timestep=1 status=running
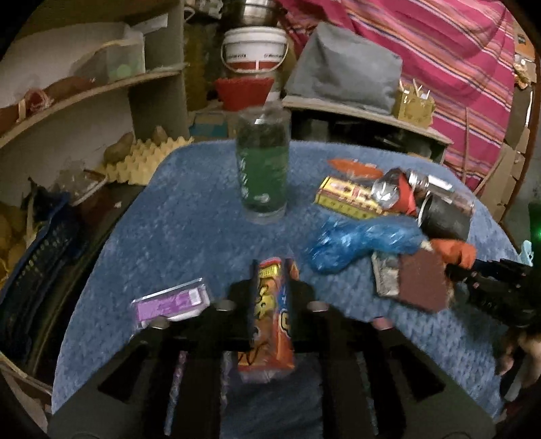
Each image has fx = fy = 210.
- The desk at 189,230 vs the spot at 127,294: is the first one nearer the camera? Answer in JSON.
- {"value": false}
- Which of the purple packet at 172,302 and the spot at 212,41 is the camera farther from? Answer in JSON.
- {"value": "spot at 212,41"}
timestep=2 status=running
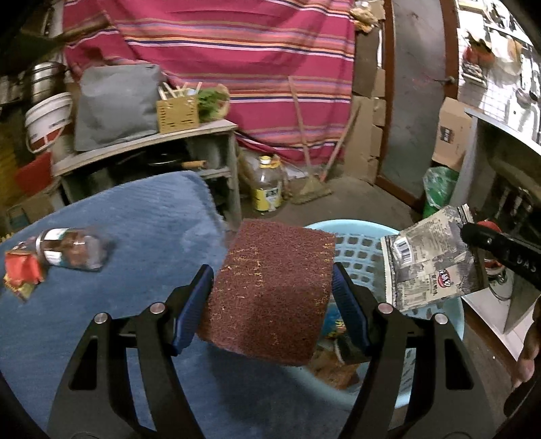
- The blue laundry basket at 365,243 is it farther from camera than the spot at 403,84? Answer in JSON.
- {"value": false}
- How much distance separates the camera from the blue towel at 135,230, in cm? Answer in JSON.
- {"value_cm": 26.5}
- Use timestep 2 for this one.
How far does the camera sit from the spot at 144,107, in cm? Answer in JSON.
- {"value_cm": 60.0}
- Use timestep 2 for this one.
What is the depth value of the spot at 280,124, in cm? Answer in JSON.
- {"value_cm": 122.6}
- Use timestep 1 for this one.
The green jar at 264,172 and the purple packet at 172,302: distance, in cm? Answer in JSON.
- {"value_cm": 15.1}
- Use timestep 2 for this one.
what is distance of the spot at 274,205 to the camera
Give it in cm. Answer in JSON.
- {"value_cm": 115.8}
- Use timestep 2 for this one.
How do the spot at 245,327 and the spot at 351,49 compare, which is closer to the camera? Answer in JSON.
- {"value": "spot at 245,327"}
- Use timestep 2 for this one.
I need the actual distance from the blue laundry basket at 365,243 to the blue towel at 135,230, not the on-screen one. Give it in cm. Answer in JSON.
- {"value_cm": 34.8}
